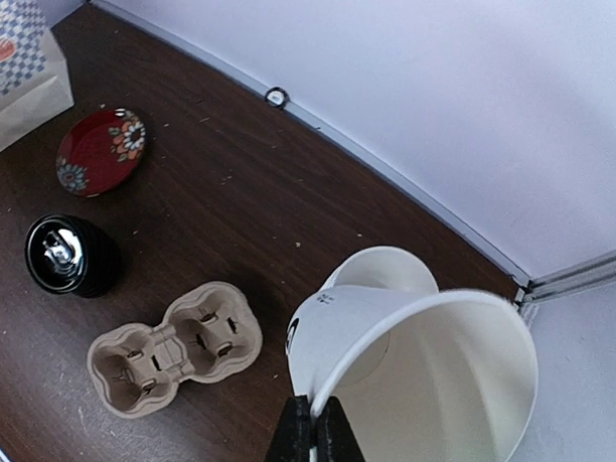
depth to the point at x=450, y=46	30.6cm
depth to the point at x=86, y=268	31.4cm
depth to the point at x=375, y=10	32.2cm
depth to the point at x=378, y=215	48.2cm
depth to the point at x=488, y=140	36.7cm
